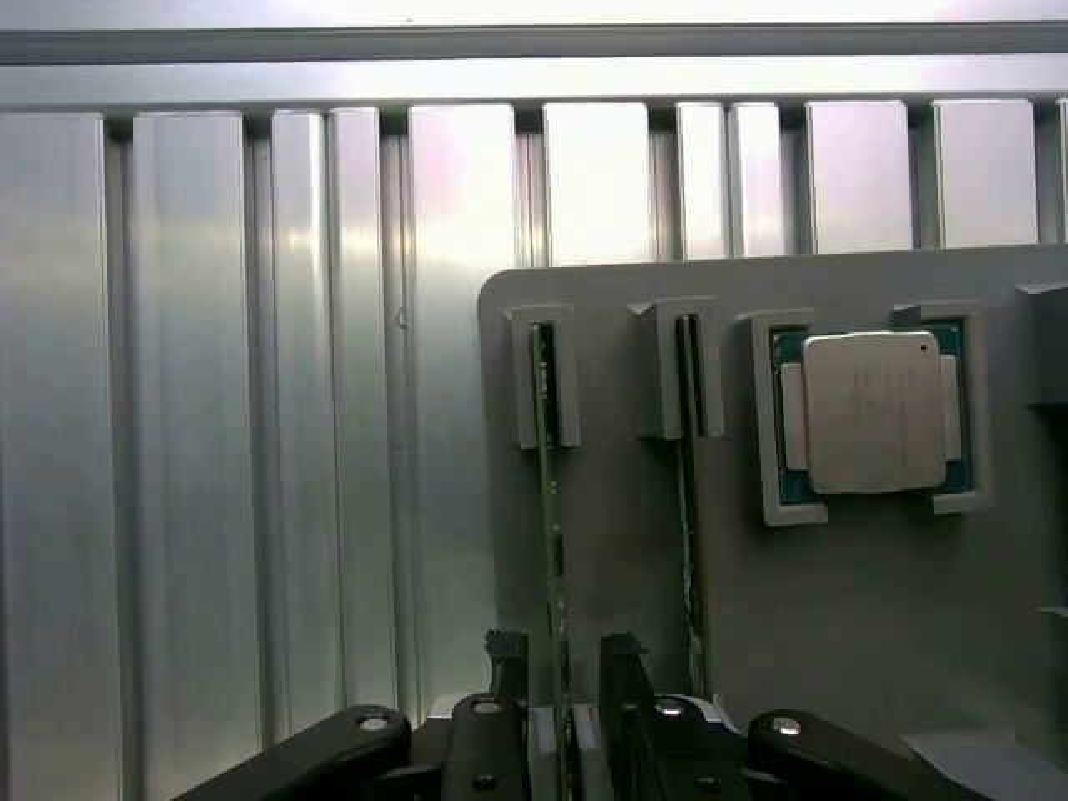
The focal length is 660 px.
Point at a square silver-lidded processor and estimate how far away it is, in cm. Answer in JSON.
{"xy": [873, 384], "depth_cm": 17.4}
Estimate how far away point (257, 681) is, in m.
0.186
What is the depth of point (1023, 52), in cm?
20.3
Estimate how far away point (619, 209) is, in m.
0.194
